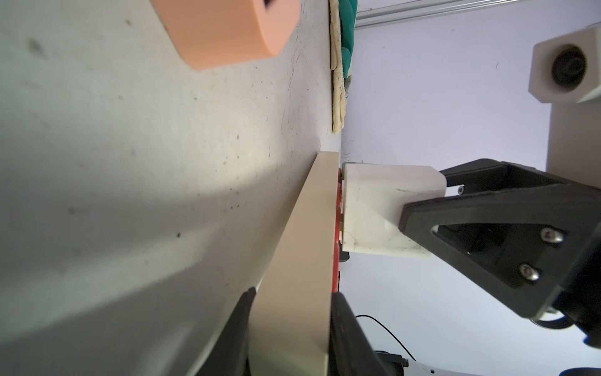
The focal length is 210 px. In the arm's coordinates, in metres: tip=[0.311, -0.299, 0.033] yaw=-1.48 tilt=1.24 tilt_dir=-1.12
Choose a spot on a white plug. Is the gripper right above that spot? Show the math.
White plug: at (383, 209)
Going straight down, the gripper lands at: (295, 305)
Offset right in the image ~ 0.077 m
Offset up in the image ~ 0.027 m
Image right, in the arm's axes = (cos(yaw), sin(yaw)) = (cos(-1.48), sin(-1.48)) = (0.091, -0.996)
Image up, in the arm's axes = (-sin(yaw), cos(yaw)) = (0.996, 0.091)
Move = offset right * image right + offset up * image up = 0.077 * (0.091, -0.996) + 0.027 * (0.996, 0.091) = (0.034, -0.074) m
Goal = tip + move = (0.311, -0.299) + (0.034, -0.074) = (0.345, -0.373) m
Length of the move = sqrt(0.034**2 + (-0.074)**2) = 0.081 m
Lined up (within 0.02 m)? 0.081 >= 0.02, so no
